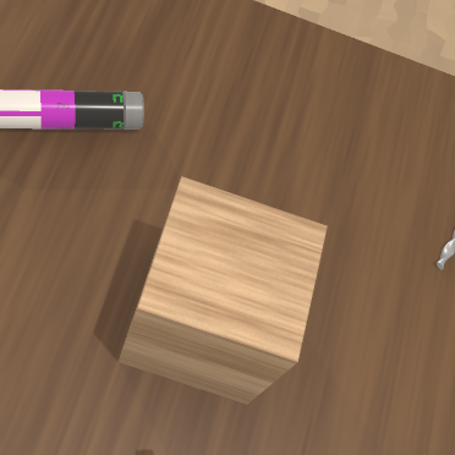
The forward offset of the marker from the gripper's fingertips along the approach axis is 22.7 cm.
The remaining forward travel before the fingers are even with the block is 12.9 cm.
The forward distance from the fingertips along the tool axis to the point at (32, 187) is 21.3 cm.
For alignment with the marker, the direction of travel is left.
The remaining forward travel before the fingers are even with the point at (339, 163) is 24.7 cm.
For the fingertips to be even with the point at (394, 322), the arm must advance 18.9 cm.
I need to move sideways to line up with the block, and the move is 1.7 cm to the right.
